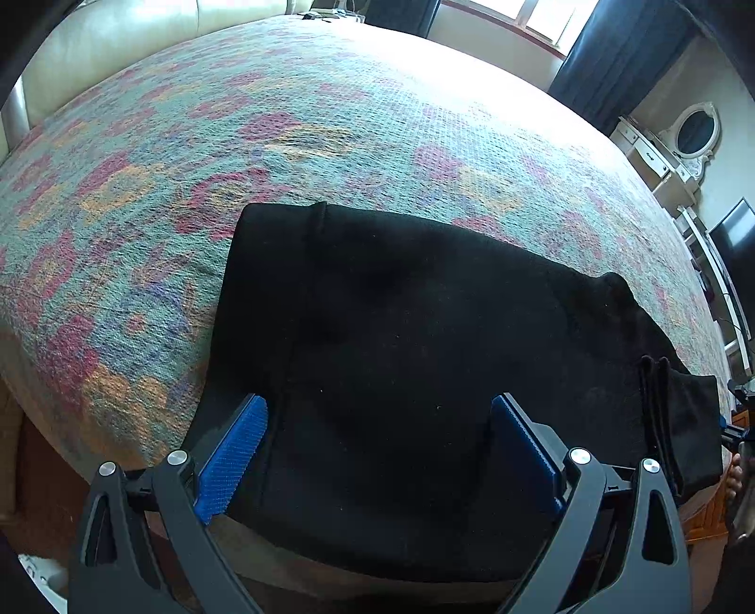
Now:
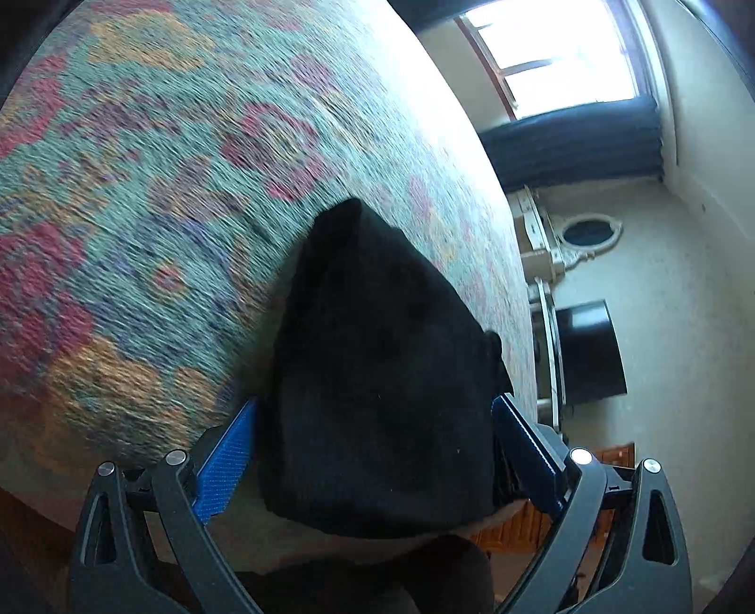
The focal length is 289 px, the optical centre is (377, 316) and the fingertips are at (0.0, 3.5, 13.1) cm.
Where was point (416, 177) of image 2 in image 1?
[428, 147]
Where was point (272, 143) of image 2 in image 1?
[215, 202]
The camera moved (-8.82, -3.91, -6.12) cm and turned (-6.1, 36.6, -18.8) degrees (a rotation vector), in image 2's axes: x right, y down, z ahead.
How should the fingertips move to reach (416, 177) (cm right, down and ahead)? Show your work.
Same point in image 1: (428, 147)
Lens distortion: too large to triangulate
Depth by eye ≈ 29.1 cm
Right of the camera ≈ 4.3 cm
Down from the camera ≈ -15.3 cm
From the fingertips = (right, down, depth) − fingertips = (4.3, -15.3, 29.1) − (0.0, 3.5, 13.1) = (4.3, -18.8, 16.0) cm
Is that point where the fingertips would close? no
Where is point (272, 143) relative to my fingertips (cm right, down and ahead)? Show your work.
Same point in image 1: (215, 202)
Lens distortion: too large to triangulate
Depth by eye ≈ 12.3 cm
Right of the camera ≈ -5.5 cm
Down from the camera ≈ -9.0 cm
From the fingertips = (right, down, depth) − fingertips = (-5.5, -9.0, 12.3) − (0.0, 3.5, 13.1) = (-5.5, -12.5, -0.8) cm
Is that point where the fingertips would close? no
